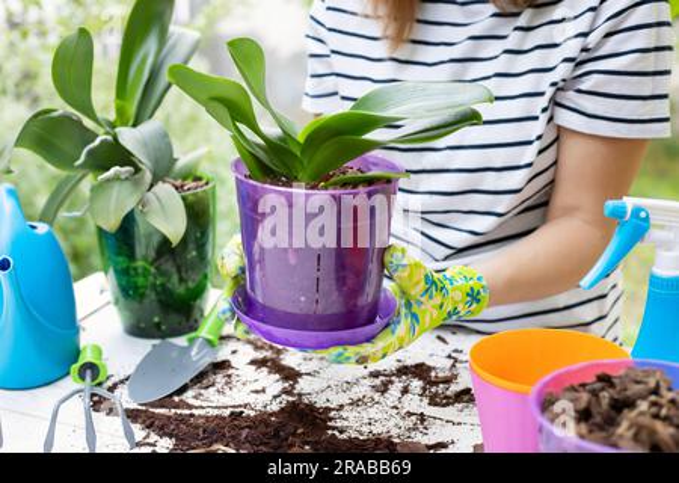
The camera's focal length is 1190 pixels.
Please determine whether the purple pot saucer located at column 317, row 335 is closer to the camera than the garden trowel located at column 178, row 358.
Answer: yes
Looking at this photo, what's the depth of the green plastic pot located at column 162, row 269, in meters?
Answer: approximately 1.299 meters
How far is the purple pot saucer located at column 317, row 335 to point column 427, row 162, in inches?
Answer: approximately 15.4 inches
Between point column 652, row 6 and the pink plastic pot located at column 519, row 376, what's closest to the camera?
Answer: the pink plastic pot located at column 519, row 376
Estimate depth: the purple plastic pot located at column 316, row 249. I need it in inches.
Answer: approximately 40.5 inches
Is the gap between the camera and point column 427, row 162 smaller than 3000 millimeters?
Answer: yes
